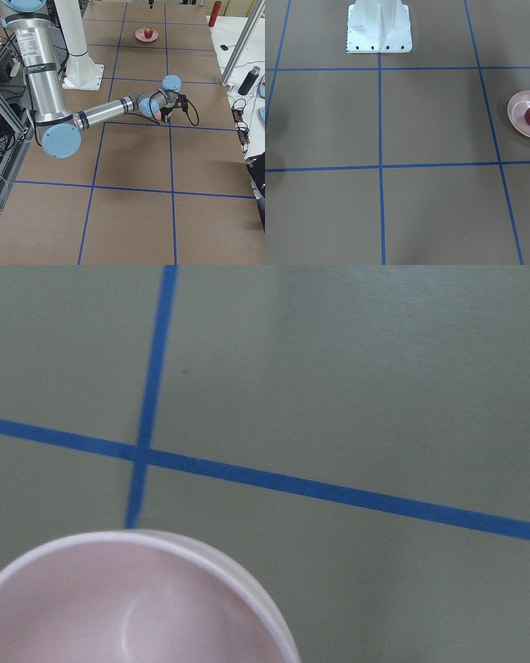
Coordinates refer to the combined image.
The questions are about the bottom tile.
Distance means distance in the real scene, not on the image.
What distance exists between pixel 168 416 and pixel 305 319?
106 mm

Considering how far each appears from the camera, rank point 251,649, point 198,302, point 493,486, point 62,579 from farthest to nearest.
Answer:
point 198,302, point 493,486, point 251,649, point 62,579

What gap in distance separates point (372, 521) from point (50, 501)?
0.694 ft

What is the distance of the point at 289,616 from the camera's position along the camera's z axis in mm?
272

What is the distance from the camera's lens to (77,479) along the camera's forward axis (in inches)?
11.50

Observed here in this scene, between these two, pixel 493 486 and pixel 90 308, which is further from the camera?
pixel 90 308

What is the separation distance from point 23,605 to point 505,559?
24.9 cm

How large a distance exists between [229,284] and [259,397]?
0.07 m

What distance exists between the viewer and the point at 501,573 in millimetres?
255

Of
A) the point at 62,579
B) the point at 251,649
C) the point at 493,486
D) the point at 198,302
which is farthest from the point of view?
the point at 198,302

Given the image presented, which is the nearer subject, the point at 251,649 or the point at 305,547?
the point at 251,649

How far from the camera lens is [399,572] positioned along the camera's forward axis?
26.3 cm

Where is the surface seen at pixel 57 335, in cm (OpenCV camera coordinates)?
(-14.0, -8.6, 29.2)

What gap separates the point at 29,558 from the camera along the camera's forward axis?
177 millimetres

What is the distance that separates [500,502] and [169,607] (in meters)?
0.19

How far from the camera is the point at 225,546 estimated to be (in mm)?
278

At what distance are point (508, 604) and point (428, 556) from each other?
0.05 m

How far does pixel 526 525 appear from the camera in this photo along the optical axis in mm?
252

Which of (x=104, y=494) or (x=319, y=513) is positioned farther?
(x=104, y=494)

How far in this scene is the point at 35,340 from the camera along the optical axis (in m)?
0.29

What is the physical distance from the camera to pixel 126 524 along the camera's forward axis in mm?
288

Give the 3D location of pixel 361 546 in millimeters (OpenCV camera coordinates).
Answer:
(58, 50, 266)

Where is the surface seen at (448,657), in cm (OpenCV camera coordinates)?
(10.7, 11.3, 25.9)
